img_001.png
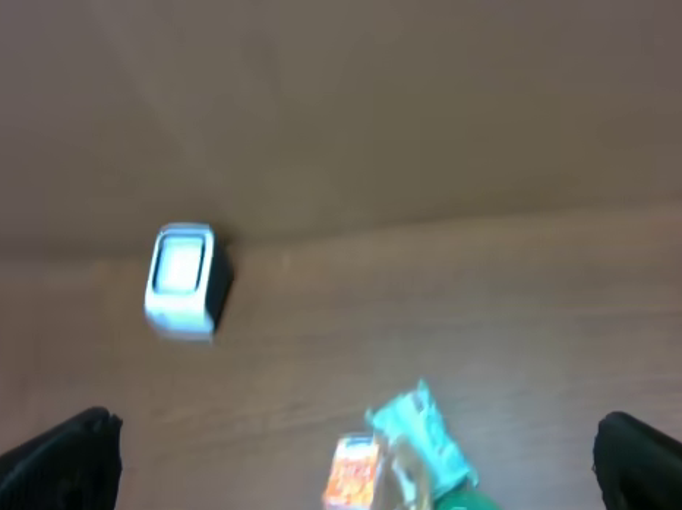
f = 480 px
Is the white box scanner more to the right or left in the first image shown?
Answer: left
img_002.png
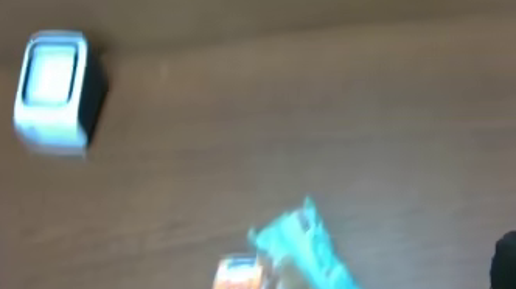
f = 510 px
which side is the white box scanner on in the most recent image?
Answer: left
